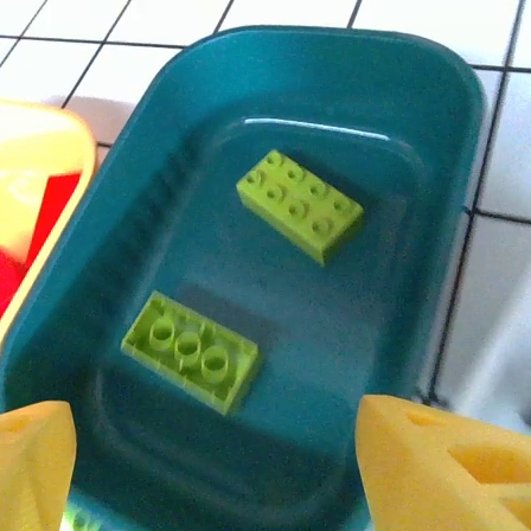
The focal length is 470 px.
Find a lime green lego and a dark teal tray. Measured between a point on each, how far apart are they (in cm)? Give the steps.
Lime green lego: pixel (301, 205), depth ≈ 24.3 cm
Dark teal tray: pixel (377, 110), depth ≈ 25.6 cm
Offset in the image plane ≈ 7.0 cm
Depth offset = 25.6 - 24.3 = 1.3 cm
Straight-line distance = √(offset in the image plane² + depth offset²) = √(7.0² + 1.3²) = 7.1 cm
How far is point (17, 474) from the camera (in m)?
0.068
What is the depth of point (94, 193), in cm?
23.3
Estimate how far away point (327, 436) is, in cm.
21.0
